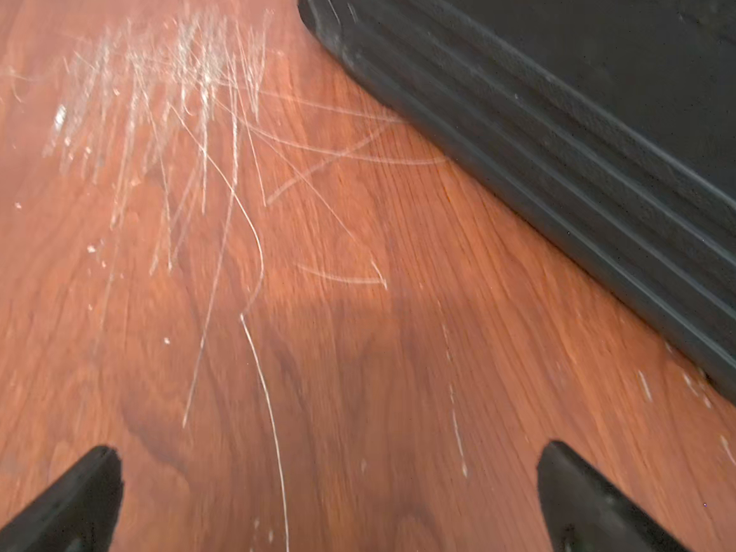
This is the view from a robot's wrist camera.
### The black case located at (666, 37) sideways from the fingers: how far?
4.0 in to the right.

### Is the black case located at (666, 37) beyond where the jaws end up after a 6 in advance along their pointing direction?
No.

